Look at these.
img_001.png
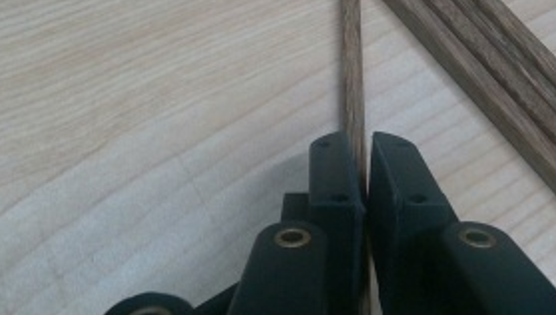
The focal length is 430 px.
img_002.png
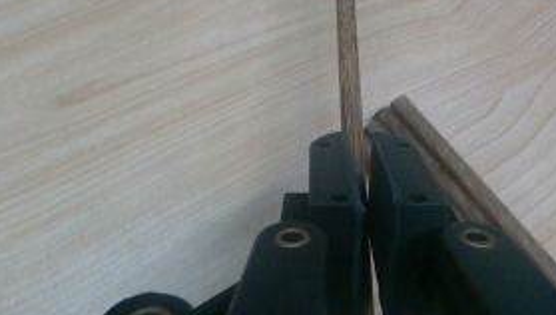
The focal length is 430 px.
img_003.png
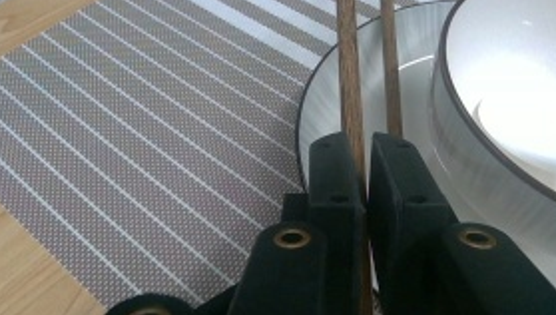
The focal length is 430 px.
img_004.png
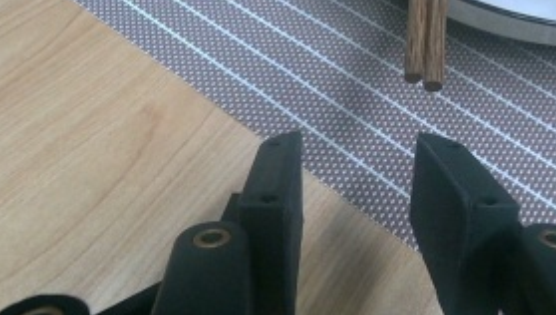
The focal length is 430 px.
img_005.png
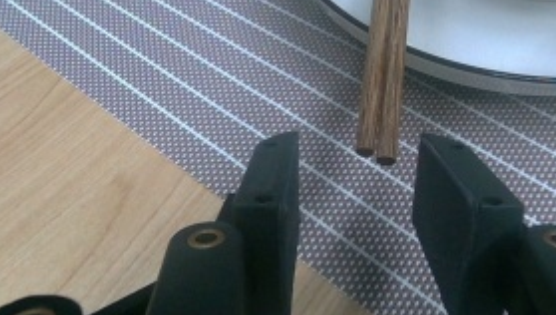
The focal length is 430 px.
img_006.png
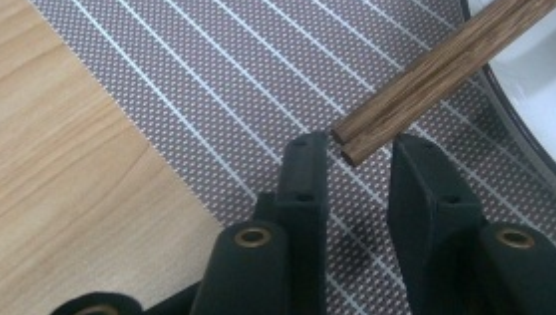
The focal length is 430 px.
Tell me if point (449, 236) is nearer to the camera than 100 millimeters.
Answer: Yep.
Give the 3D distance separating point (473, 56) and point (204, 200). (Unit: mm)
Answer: 83 millimeters or so.
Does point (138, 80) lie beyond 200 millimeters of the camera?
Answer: Nope.
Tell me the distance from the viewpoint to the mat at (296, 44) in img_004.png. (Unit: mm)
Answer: Estimated at 158 millimeters.
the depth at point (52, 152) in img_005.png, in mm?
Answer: It's 159 millimeters away.
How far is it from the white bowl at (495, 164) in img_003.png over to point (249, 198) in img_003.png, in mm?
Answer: Roughly 110 millimeters.
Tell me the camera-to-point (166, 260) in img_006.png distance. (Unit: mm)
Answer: 125 millimeters.
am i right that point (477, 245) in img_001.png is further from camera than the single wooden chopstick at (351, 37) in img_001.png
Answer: Nope.
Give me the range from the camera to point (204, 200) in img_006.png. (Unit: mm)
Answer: Somewhere near 130 millimeters.
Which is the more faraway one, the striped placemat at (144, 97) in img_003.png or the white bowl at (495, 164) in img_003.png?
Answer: The striped placemat sits farther back.
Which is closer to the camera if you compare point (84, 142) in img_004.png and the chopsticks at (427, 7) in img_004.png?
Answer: Pretty sure it's the chopsticks at (427, 7) in img_004.png.
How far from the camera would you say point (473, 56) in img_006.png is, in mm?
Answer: About 95 millimeters from the camera.
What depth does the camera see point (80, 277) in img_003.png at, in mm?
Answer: It's roughly 183 millimeters from the lens.
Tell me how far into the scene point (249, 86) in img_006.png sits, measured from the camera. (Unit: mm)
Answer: I'd say 144 millimeters.
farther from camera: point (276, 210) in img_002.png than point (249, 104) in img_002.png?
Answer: Nope.
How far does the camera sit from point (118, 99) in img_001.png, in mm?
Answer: 127 millimeters.
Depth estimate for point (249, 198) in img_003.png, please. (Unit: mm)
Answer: Close to 198 millimeters.
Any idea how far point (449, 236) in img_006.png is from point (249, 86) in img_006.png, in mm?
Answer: roughly 89 millimeters
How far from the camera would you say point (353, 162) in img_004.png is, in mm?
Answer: Maybe 134 millimeters.
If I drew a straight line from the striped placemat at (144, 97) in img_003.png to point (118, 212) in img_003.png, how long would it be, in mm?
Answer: Close to 68 millimeters.
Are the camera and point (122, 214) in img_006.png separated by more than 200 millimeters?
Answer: Nope.
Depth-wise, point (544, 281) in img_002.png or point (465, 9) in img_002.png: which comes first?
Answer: Point (544, 281) in img_002.png is closer.
